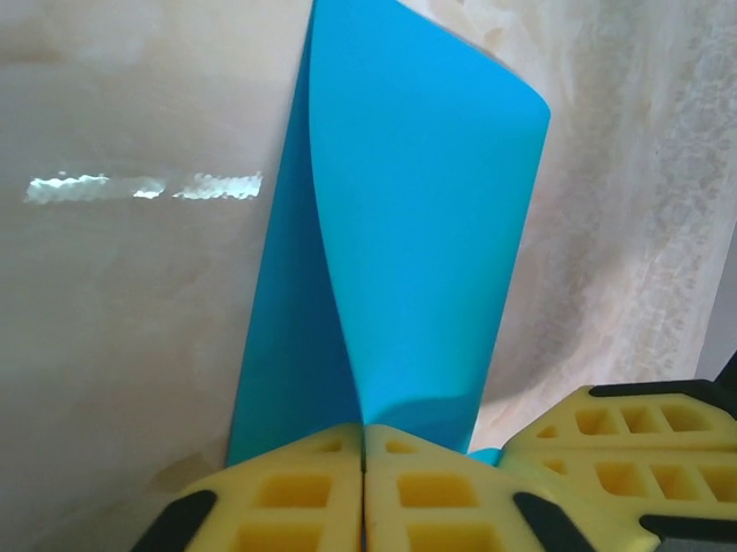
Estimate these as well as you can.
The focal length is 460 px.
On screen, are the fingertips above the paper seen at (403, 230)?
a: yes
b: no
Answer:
b
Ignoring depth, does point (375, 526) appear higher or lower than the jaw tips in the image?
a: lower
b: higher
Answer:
a
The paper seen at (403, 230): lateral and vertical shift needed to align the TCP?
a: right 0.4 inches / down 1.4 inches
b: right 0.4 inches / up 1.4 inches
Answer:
b
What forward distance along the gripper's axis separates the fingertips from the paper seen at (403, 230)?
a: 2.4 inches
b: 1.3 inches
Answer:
b
